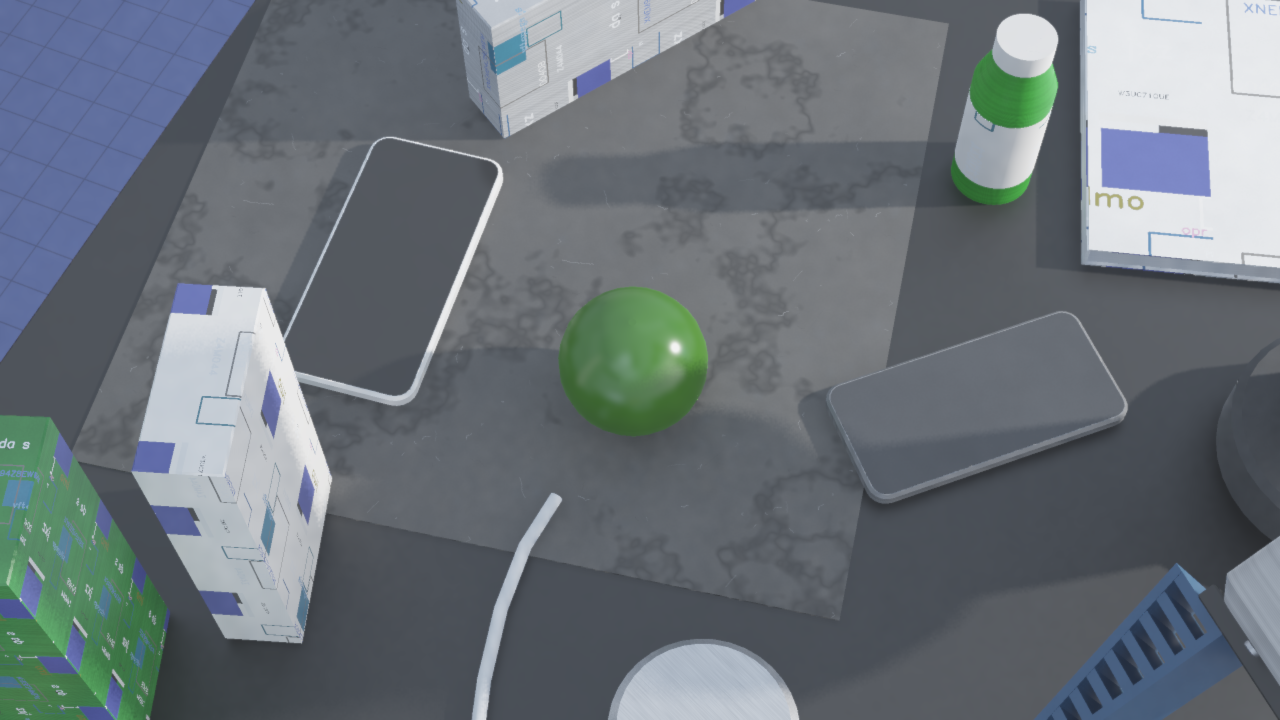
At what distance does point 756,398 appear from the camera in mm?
896

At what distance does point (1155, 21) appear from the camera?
100.4 cm

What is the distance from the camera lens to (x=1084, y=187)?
952 mm

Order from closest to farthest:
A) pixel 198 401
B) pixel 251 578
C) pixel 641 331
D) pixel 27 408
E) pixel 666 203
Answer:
1. pixel 198 401
2. pixel 251 578
3. pixel 641 331
4. pixel 27 408
5. pixel 666 203

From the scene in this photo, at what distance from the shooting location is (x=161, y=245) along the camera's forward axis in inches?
37.34

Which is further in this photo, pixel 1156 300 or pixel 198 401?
pixel 1156 300

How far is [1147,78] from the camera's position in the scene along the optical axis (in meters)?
0.983

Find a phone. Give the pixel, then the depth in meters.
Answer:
(974, 406), 0.884 meters

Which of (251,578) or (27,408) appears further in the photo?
(27,408)

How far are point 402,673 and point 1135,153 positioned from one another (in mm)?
478

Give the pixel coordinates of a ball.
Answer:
(633, 361)

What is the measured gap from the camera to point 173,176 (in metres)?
0.972

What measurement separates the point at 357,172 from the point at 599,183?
13.3 cm

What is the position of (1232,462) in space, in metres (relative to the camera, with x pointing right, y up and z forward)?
(0.287, -0.050, 0.854)

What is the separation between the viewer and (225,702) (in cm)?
81.8

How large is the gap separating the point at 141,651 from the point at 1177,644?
48.1cm

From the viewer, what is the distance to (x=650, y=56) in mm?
1008

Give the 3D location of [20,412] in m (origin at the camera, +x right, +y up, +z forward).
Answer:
(-0.315, -0.027, 0.897)

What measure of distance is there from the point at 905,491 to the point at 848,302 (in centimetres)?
11.6
